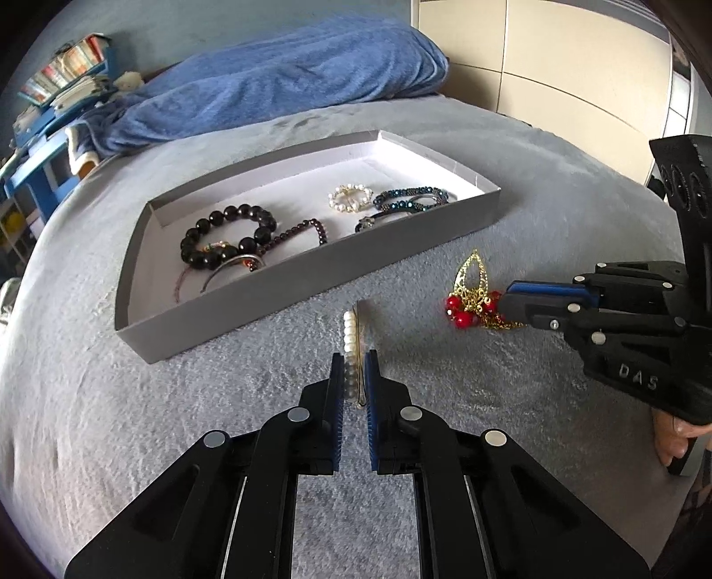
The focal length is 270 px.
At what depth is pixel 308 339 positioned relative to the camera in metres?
0.148

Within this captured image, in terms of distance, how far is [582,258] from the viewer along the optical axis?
0.623 feet

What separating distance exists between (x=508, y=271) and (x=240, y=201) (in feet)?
0.845

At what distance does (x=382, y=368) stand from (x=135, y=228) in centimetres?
23.3

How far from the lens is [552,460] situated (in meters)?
0.090

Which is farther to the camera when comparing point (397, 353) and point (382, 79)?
point (382, 79)

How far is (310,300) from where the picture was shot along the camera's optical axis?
16.6 cm

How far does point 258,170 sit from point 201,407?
0.245 metres

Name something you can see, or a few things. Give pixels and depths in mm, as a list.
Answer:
- pearl hair clip (352,345): 131 mm

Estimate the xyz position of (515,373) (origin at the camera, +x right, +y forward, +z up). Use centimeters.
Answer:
(8.7, 12.6, -4.3)

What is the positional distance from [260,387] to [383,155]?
0.303 metres

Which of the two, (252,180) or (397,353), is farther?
(252,180)

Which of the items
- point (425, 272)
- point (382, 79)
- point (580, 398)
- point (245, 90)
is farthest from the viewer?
point (382, 79)

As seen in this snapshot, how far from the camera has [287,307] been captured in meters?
0.163

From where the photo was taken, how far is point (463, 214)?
186mm

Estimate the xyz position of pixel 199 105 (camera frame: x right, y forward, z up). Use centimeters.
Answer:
(-49.1, 60.1, 59.1)

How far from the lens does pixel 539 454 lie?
0.094 meters

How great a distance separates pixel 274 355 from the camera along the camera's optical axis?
141 mm
